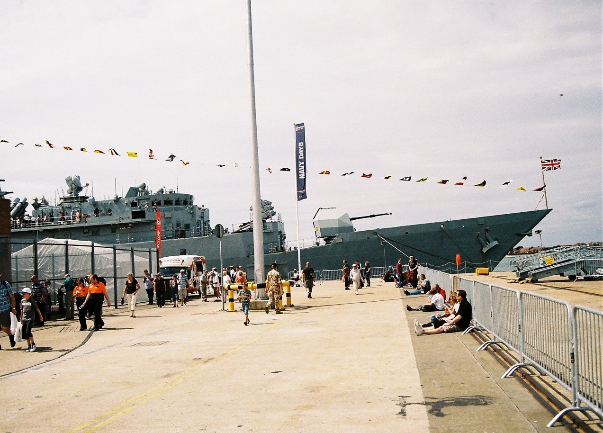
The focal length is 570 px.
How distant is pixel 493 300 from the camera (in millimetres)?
9172

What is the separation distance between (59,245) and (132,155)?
16.0ft

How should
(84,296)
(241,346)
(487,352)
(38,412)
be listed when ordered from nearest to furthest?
(38,412) < (487,352) < (241,346) < (84,296)

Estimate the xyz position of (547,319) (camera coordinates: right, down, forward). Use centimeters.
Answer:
(268, 112, 624)

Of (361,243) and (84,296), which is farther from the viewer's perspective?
(361,243)

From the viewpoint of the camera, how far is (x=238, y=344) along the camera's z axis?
11.2 meters

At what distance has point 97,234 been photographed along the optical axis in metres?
43.7

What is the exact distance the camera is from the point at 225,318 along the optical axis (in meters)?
16.9

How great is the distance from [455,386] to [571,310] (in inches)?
70.2

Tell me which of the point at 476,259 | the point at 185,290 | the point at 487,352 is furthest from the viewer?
the point at 476,259

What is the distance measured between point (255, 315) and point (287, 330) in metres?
4.20

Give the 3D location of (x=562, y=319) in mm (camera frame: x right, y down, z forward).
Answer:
(2602, 1029, 5730)

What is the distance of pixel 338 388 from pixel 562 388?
8.13 ft

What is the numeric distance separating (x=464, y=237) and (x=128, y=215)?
80.4ft

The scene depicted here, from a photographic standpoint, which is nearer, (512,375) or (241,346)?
(512,375)

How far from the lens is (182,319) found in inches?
691

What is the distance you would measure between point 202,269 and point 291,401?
2858 cm

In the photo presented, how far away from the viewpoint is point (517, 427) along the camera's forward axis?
491 centimetres

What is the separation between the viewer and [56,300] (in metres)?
23.3

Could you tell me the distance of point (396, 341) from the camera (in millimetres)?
10289

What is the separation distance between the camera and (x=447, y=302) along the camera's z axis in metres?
15.9

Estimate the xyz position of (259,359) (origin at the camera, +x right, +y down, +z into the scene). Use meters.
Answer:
(-0.67, 2.30, 9.22)
